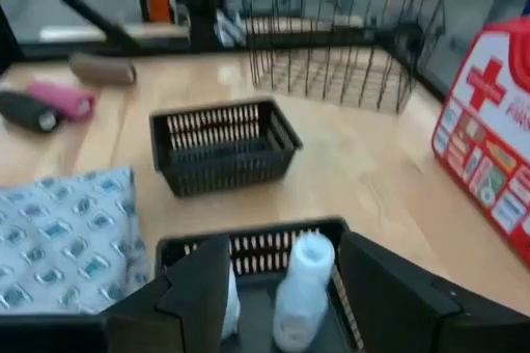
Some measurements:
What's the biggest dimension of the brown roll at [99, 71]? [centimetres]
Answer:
Roughly 11.5 cm
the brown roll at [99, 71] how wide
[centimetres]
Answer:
Roughly 4.6 cm
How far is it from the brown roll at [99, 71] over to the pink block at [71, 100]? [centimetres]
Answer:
Roughly 10.7 cm
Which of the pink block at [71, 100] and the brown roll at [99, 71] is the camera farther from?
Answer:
The brown roll
